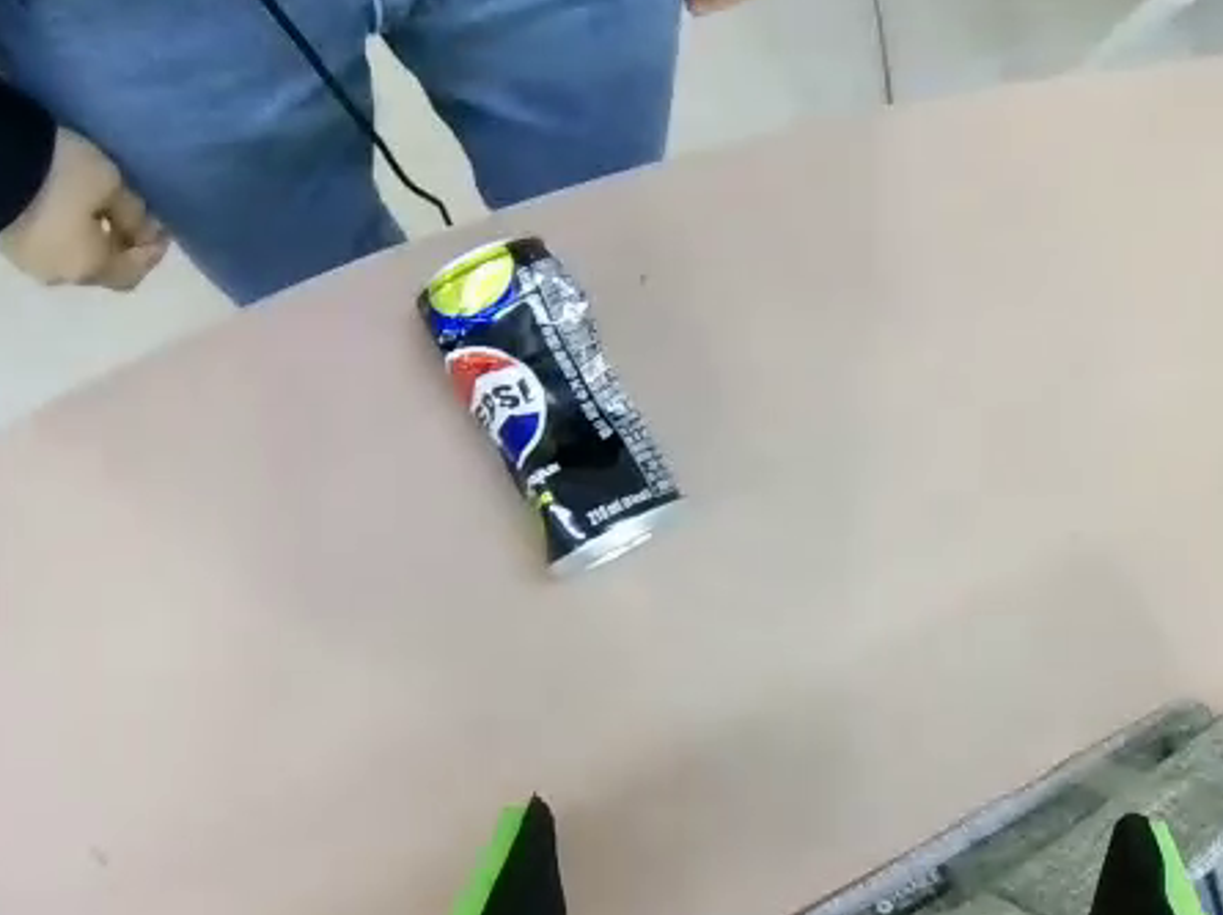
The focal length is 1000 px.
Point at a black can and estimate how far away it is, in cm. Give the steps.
Pixel: (548, 405)
Opposite edges: (485, 432), (611, 370)
Apparent size = √((611 - 485)² + (432 - 370)²) = 140 px
True size ≈ 4.6 cm
Distance = focal length × true size / apparent size = 1000 × 4.6 / 140 = 32.9 cm
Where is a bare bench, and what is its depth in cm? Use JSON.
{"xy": [982, 473], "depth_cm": 40.0}
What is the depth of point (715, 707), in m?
0.368
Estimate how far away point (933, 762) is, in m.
0.386
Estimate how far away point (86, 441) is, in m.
0.316
